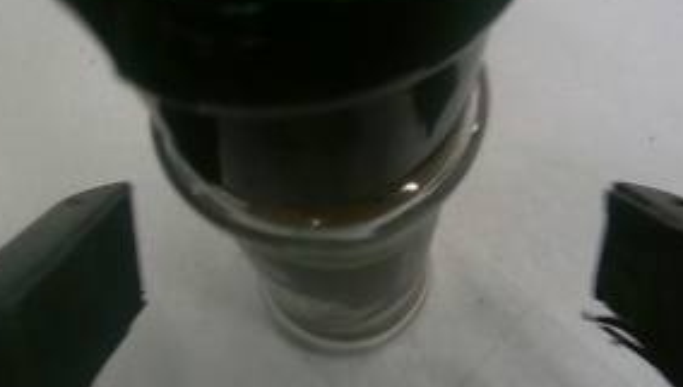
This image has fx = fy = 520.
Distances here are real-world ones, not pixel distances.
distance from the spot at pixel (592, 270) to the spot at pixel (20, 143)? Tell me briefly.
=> Somewhere around 16.9 cm.
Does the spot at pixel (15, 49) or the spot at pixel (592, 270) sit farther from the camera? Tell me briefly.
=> Farther: the spot at pixel (15, 49)
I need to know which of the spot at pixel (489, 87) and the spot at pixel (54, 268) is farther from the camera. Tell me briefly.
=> The spot at pixel (489, 87) is further away.
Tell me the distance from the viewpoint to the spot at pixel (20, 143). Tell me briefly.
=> 15.9 cm.
